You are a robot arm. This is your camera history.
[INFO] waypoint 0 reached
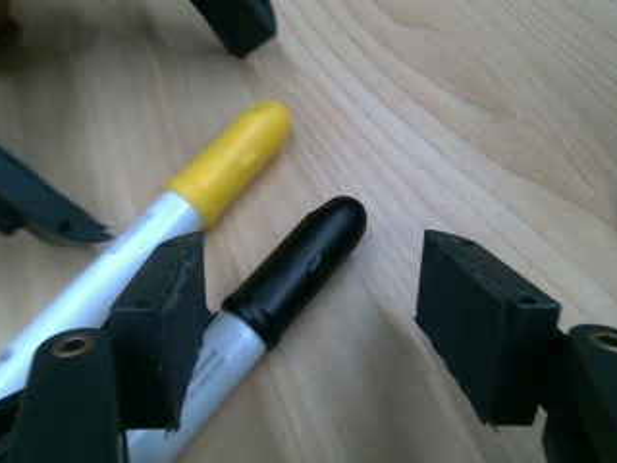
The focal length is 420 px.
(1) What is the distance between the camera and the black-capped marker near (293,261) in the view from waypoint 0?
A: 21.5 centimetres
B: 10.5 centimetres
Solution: B
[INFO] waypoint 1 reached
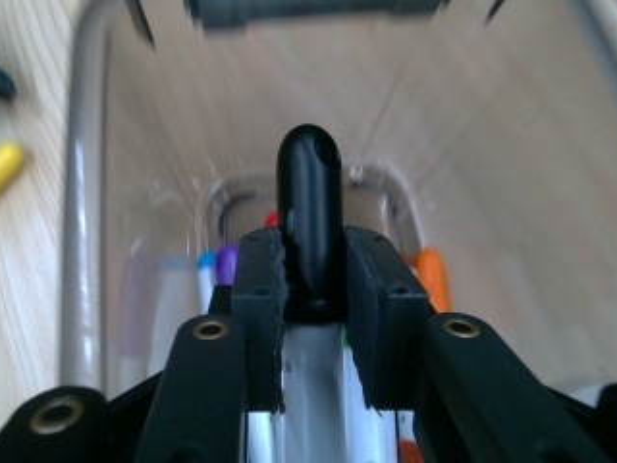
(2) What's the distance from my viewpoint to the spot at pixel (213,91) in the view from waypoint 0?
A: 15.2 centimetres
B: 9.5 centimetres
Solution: A
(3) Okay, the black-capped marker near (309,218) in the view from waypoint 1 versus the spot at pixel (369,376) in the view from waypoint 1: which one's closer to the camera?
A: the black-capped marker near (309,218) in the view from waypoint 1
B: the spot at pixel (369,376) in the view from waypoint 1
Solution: B
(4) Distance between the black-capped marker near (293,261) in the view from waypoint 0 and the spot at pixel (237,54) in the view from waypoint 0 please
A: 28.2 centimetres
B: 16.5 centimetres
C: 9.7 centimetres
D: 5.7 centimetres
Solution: C
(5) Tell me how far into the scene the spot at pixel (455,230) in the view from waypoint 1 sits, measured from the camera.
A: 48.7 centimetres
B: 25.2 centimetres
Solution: B
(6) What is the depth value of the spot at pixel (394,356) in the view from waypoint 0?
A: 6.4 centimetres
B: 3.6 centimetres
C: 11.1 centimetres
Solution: C
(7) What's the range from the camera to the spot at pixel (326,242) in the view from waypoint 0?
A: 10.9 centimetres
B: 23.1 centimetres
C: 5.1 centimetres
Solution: A
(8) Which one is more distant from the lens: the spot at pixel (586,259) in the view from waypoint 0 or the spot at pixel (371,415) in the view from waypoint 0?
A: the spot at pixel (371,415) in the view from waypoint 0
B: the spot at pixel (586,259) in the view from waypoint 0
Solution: B
